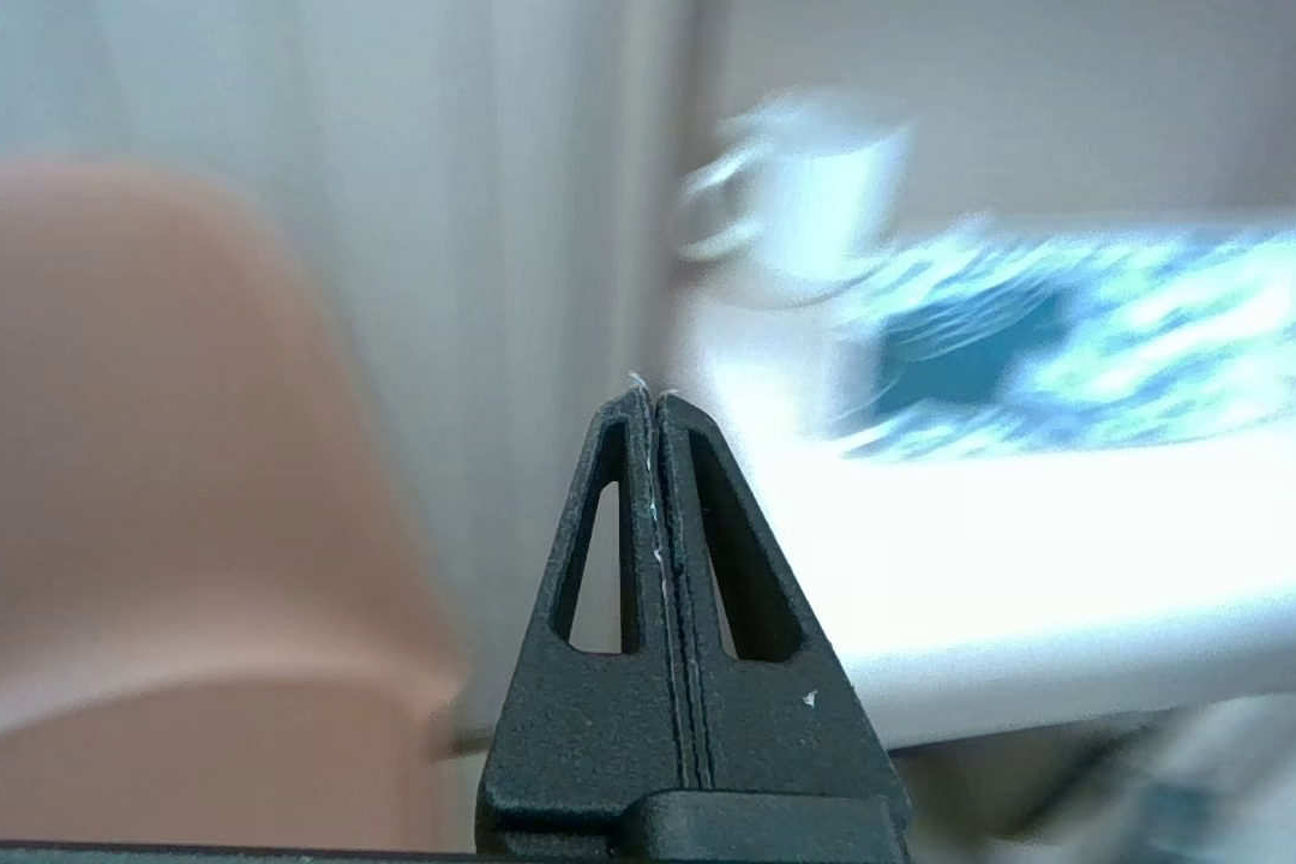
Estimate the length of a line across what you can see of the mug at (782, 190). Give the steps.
True size ≈ 11.1 cm
Edges: (701, 169), (888, 218)
Size in the image = sqrt((888 - 701)^2 + (218 - 169)^2) = 193 px
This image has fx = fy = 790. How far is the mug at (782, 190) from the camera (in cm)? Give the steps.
Depth = focal length * true size / size in the image = 790 * 11.1 / 193 = 45.4 cm
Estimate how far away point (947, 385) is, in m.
0.342
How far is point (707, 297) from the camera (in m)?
0.485
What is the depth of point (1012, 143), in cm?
55.6
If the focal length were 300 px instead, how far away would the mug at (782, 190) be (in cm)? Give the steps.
Depth = focal length * true size / size in the image = 300 * 11.1 / 193 = 17.3 cm
